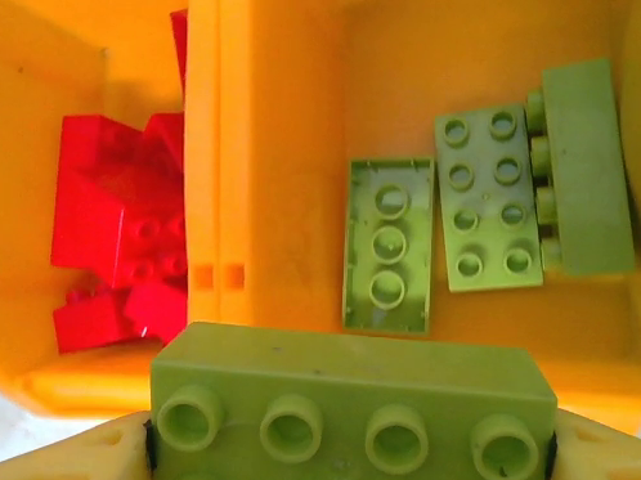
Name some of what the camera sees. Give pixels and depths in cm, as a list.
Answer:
- light green lego [349,438]: 7.4 cm

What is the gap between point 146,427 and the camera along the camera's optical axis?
8.3 cm

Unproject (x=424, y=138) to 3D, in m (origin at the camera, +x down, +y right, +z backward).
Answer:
(-0.039, 0.040, -0.193)

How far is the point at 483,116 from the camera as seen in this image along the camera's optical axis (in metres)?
0.176

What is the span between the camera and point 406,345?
0.084 m

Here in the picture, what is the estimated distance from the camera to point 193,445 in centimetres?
7.8

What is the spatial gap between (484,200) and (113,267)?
13.0cm

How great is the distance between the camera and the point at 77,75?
234 mm

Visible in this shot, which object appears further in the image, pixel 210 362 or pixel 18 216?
pixel 18 216

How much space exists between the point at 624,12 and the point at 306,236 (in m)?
0.118

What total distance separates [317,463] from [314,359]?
1.6 centimetres

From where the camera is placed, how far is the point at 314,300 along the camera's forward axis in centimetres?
16.7

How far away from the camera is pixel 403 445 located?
73 millimetres

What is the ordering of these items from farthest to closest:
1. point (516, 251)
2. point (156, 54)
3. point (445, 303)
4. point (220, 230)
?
point (156, 54) → point (445, 303) → point (516, 251) → point (220, 230)

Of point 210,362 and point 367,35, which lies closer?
point 210,362

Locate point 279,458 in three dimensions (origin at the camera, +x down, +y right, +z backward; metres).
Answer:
(0.032, -0.006, -0.074)

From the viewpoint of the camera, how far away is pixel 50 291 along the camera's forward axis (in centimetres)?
21.4

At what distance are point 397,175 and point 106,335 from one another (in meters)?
0.129
